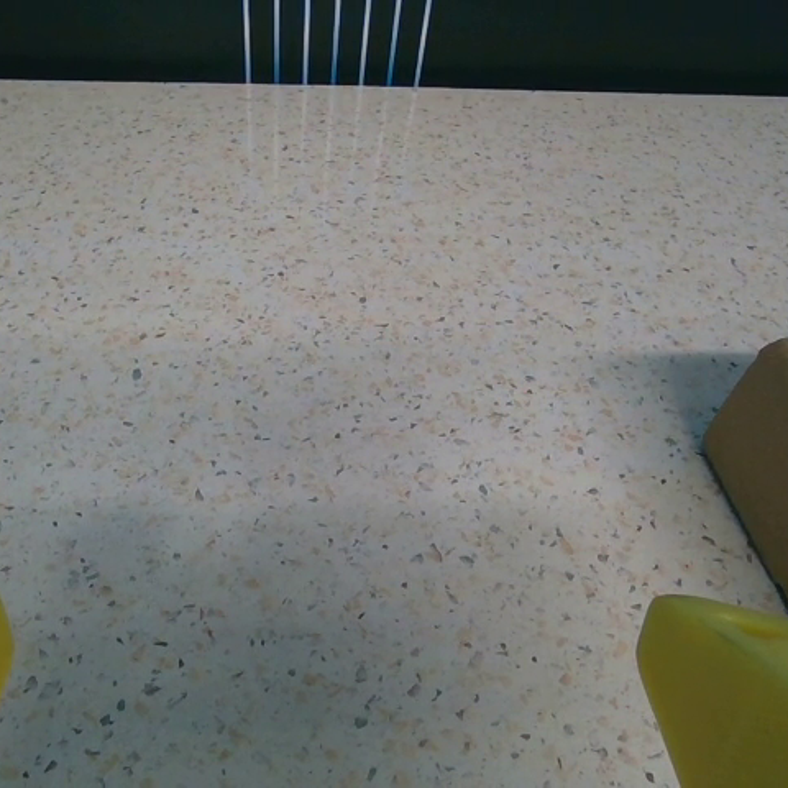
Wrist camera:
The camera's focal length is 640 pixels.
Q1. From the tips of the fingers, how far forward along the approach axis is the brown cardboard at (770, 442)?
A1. 92 mm

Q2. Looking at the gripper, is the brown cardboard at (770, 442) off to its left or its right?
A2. right

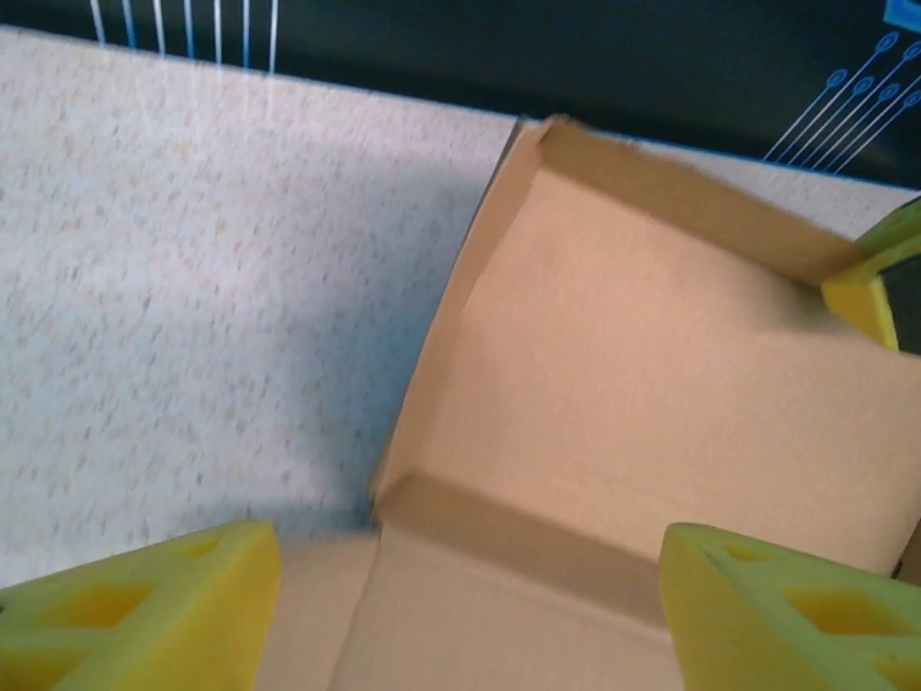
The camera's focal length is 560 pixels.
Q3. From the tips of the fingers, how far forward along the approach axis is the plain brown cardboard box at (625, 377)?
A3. 164 mm

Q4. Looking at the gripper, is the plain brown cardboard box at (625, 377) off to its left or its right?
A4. right

